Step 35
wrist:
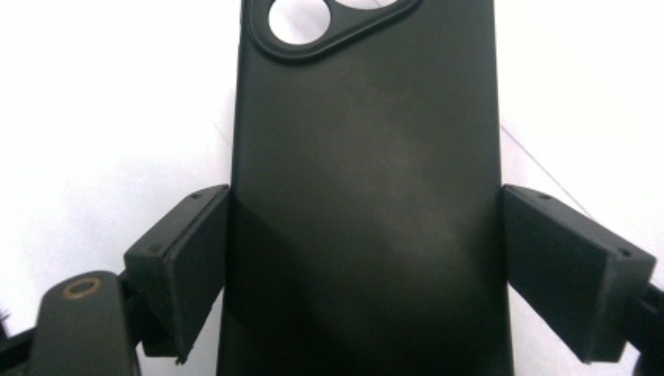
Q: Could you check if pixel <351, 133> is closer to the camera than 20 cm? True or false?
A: true
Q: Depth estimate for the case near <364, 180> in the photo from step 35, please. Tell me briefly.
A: Around 8.3 cm.
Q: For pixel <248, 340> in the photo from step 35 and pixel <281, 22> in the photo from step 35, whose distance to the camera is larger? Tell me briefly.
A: Pixel <281, 22> in the photo from step 35, it's more distant.
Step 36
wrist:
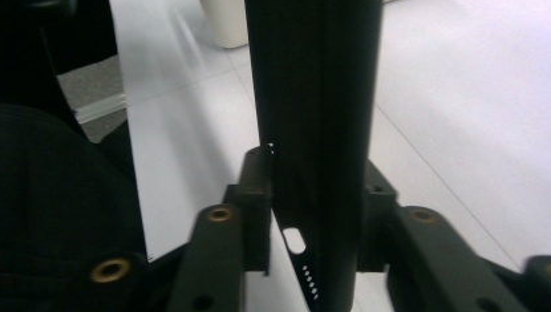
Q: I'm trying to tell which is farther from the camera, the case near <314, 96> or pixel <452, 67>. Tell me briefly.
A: Pixel <452, 67> is the farther one.
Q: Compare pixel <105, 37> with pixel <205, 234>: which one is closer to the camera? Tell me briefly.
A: Pixel <205, 234> is in front.
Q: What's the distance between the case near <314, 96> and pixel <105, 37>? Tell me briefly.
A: My estimate is 151.6 cm.
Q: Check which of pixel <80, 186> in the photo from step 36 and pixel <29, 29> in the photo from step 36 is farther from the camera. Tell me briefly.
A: Pixel <29, 29> in the photo from step 36 is farther.
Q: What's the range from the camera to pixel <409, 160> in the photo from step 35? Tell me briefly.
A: About 8.4 cm from the camera.
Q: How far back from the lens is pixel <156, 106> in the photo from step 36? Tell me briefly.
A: It's about 26.4 cm away.
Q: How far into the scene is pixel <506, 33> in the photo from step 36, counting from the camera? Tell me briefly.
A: Around 27.4 cm.
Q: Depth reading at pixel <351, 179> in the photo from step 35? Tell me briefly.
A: Depth: 8.4 cm.
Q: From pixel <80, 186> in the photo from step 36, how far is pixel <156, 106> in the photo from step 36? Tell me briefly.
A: About 9.1 cm apart.
